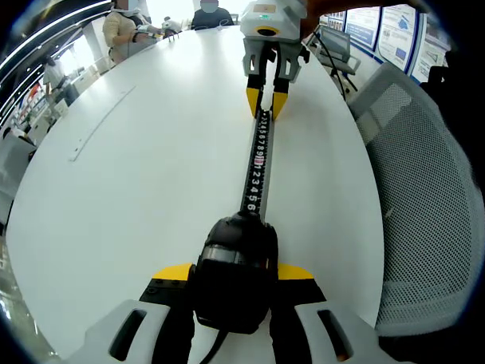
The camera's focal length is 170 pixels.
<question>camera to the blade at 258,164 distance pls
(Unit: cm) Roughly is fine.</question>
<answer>21 centimetres</answer>
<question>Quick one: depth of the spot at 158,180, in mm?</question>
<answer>207 millimetres</answer>
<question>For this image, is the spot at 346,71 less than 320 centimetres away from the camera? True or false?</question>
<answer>True</answer>
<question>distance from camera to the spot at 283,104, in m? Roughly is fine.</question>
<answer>0.23 metres</answer>
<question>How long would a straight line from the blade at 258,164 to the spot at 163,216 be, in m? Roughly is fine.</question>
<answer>0.13 metres</answer>
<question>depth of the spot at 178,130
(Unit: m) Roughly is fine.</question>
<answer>0.26 metres</answer>
